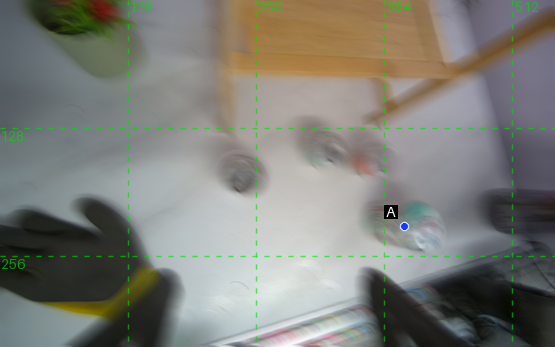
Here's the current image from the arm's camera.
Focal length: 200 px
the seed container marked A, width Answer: Approximately 7.8 centimetres
